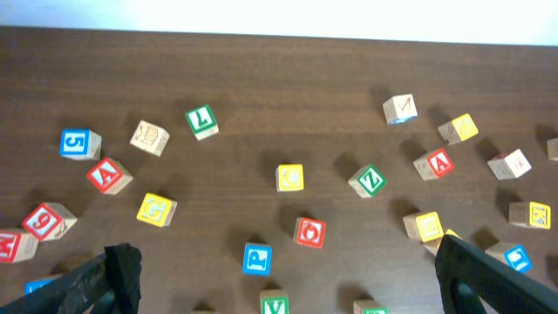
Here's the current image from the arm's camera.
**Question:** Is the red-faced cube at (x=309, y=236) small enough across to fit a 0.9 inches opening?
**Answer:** No.

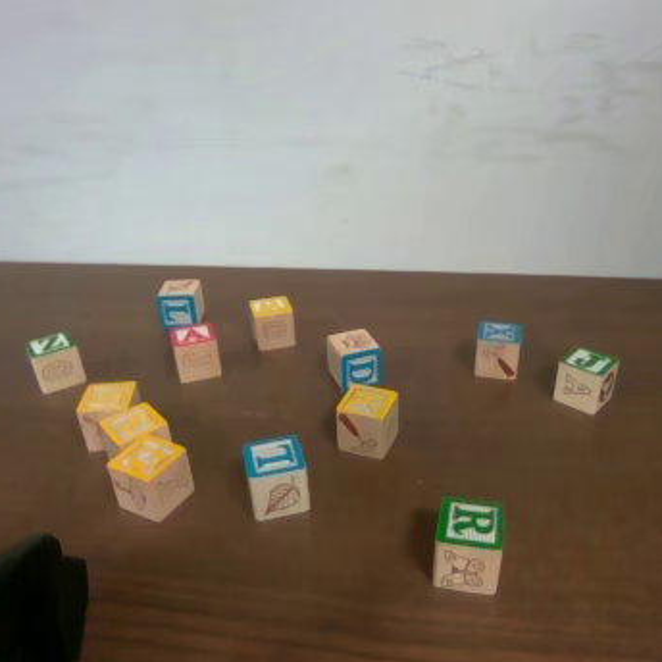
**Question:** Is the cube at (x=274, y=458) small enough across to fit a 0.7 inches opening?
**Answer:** No.

